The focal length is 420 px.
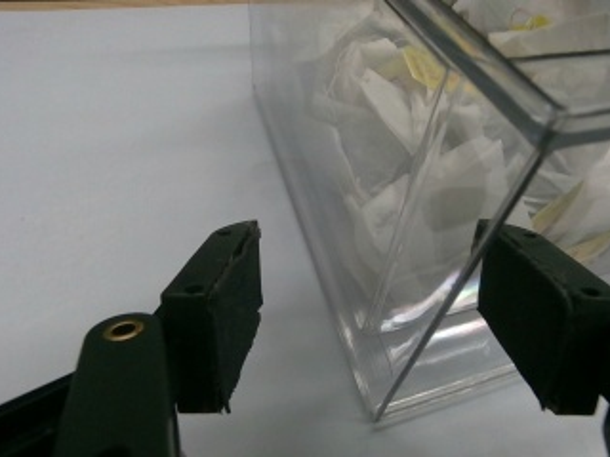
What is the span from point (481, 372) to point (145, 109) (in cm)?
20.5

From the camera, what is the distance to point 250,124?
8.81 inches

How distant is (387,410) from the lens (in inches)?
5.23

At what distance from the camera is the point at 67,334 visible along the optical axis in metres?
0.145

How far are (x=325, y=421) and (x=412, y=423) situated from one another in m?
0.028

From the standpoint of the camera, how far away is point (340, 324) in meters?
0.150

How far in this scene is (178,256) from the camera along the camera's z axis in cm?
16.7

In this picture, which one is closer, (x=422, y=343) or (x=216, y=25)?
(x=422, y=343)

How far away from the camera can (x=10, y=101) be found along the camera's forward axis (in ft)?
0.736

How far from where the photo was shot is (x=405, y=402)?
5.28 inches

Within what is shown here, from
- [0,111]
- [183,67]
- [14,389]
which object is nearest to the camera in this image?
[14,389]

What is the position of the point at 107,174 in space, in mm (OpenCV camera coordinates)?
(-90, -25, 194)

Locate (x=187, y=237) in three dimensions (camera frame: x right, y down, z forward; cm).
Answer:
(-4.8, 0.4, 17.4)

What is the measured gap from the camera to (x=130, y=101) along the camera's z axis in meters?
0.230

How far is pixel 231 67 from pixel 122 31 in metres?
0.083

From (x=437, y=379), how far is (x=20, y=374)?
13.6cm

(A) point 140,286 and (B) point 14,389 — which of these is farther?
(A) point 140,286
